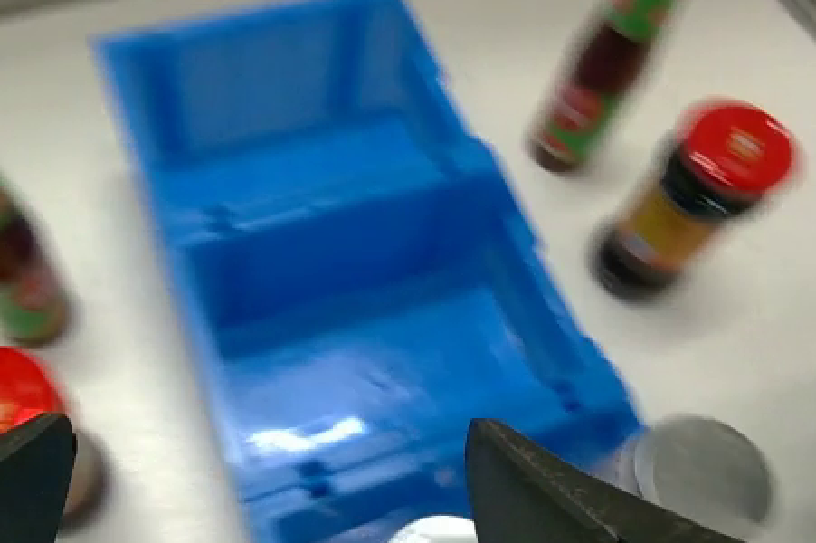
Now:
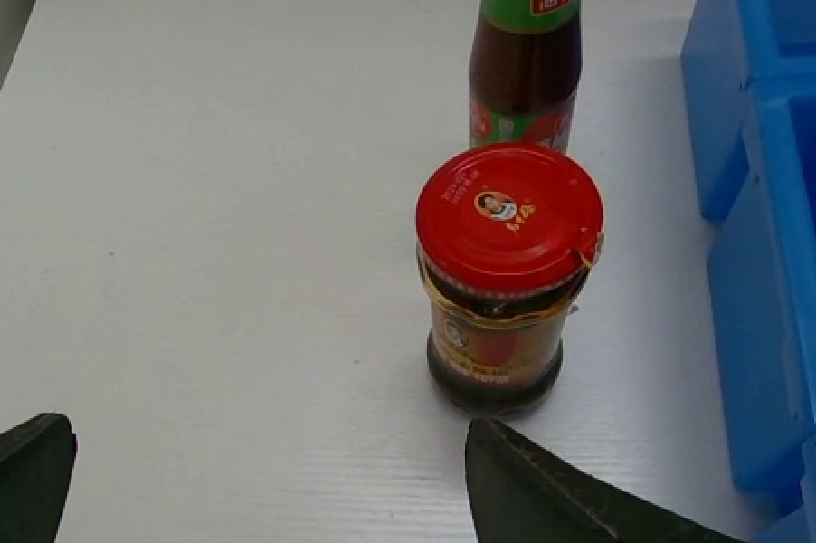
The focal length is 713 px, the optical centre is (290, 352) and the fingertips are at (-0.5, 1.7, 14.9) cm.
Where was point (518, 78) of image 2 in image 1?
out of view
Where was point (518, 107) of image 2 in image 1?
[0, 275]
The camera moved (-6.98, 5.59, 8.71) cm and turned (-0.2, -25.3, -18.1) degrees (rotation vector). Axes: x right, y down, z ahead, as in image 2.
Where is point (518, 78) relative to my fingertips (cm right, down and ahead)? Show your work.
Match in image 1: out of view, so can't triangulate
Depth: about 32.5 cm
Right of the camera: about 10.5 cm
Down from the camera: about -12.6 cm
Offset = (right, down, depth) - fingertips = (10.5, -12.6, 32.5) - (-0.5, 1.7, 14.9) = (11.0, -14.3, 17.6) cm
Between the fingers? no
